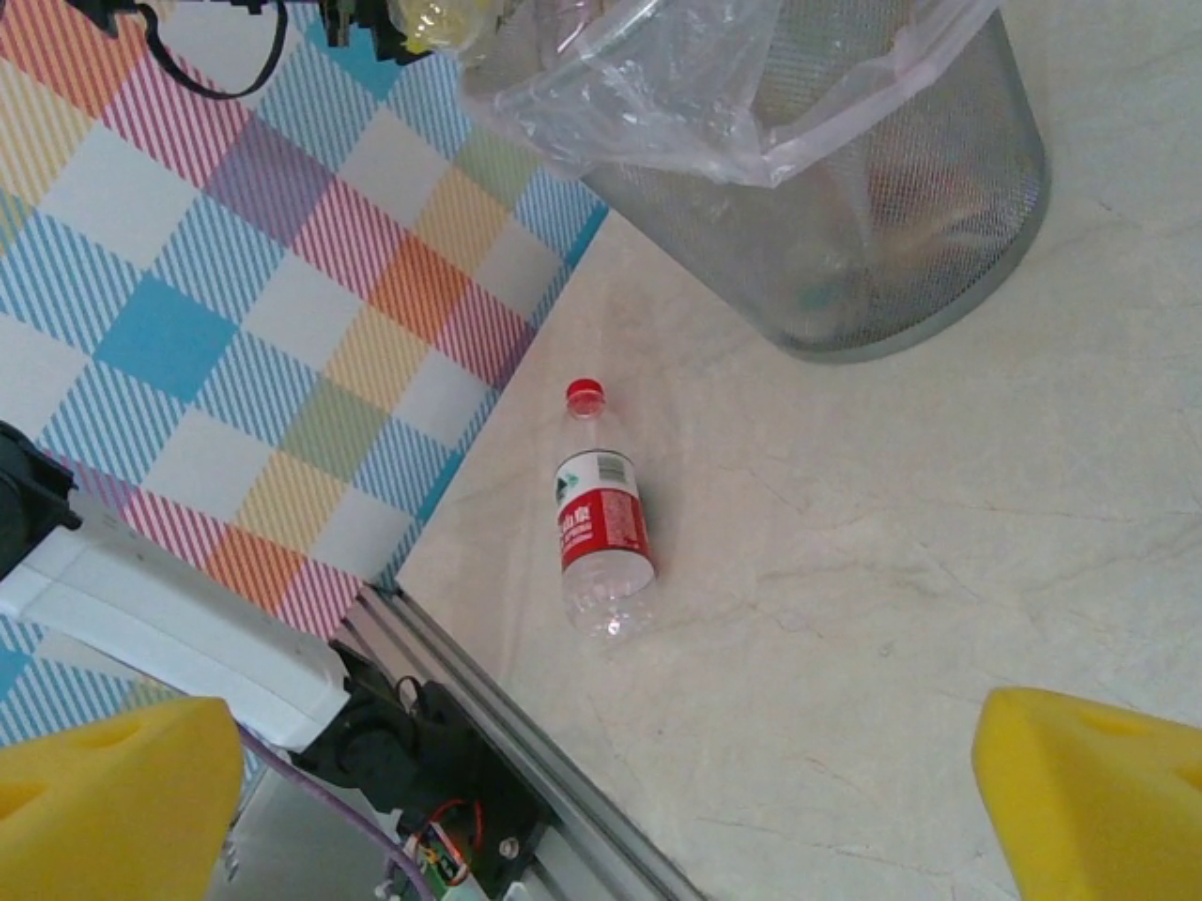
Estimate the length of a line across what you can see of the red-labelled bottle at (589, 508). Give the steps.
Actual size ≈ 5.9 cm
Edge pixels: (559, 511), (641, 504)
Apparent size = √((641 - 559)² + (511 - 504)²) = 82 px
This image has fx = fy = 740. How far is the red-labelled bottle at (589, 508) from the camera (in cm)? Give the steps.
Depth = focal length · actual size / apparent size = 740 · 5.9 / 82 = 53.2 cm
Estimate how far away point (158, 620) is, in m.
0.396
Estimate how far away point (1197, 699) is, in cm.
29.4
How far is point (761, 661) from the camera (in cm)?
43.7
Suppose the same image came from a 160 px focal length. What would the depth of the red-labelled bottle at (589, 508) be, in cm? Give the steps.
Depth = focal length · actual size / apparent size = 160 · 5.9 / 82 = 11.5 cm
